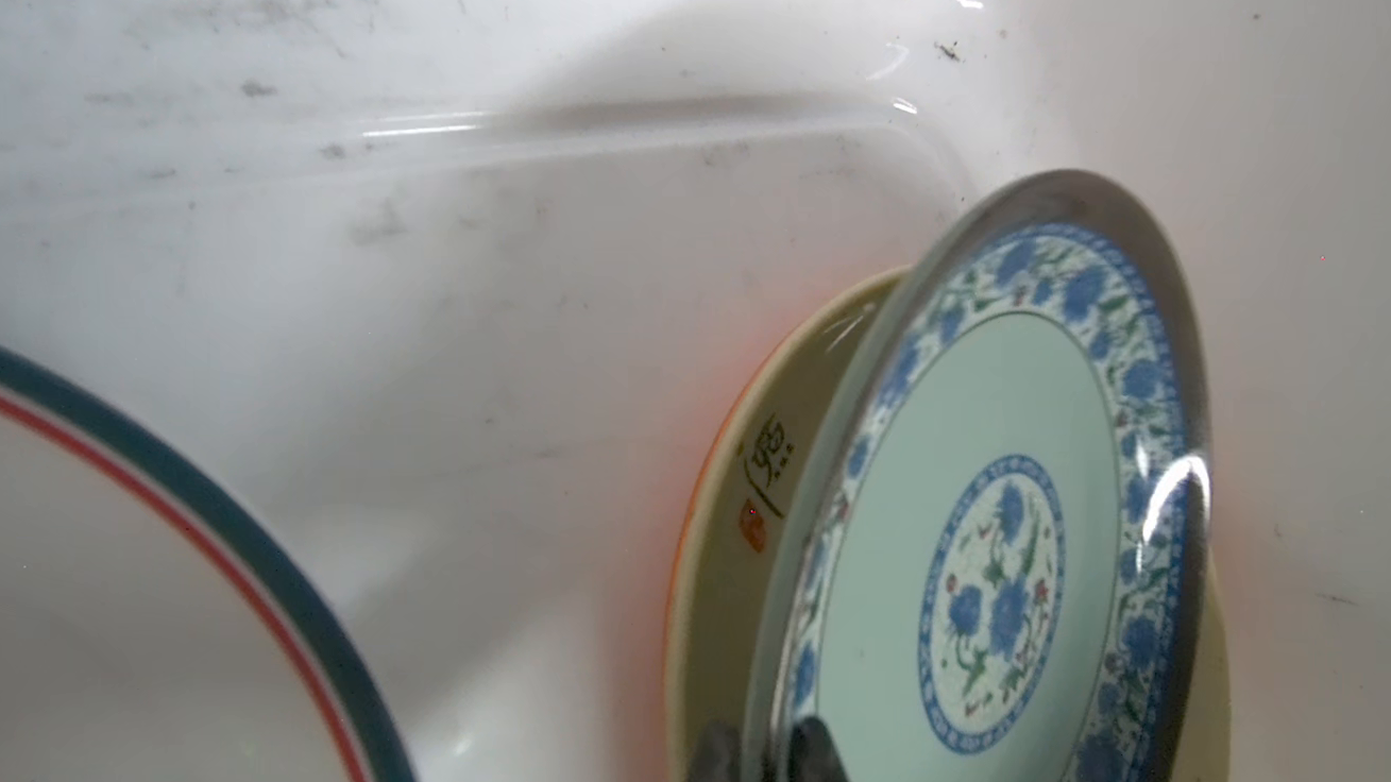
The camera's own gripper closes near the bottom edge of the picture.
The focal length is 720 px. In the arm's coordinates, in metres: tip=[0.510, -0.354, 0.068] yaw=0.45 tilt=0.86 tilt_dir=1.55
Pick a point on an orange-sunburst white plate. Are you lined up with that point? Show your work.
Orange-sunburst white plate: pixel (21, 659)
Where the gripper would land if lowered vertically: (642, 704)
Error right in the picture ~ -0.081 m
Error up in the picture ~ 0.015 m
Picture right, in the arm's axes = (cos(yaw), sin(yaw)) = (cos(0.45), sin(0.45)) = (0.900, 0.435)
Picture up, in the arm's axes = (-sin(yaw), cos(yaw)) = (-0.435, 0.900)
Move = error right * picture right + error up * picture up = -0.081 * (0.900, 0.435) + 0.015 * (-0.435, 0.900) = (-0.079, -0.022) m
Goal = tip + move = (0.510, -0.354) + (-0.079, -0.022) = (0.431, -0.376) m
Distance to move = sqrt((-0.079)**2 + (-0.022)**2) = 0.082 m
Lined up (within 0.02 m)? 0.082 >= 0.02, so no
